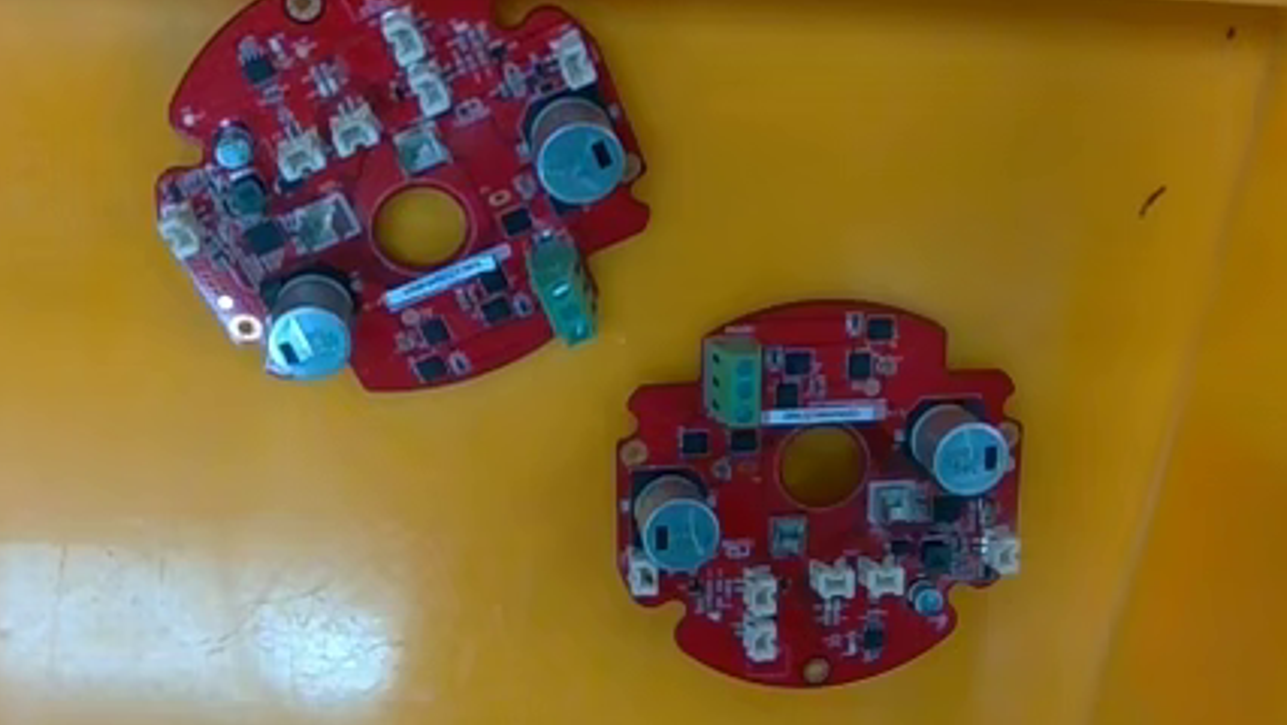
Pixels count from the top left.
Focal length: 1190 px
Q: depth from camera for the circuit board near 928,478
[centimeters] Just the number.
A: 26.4
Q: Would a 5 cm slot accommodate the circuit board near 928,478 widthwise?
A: No
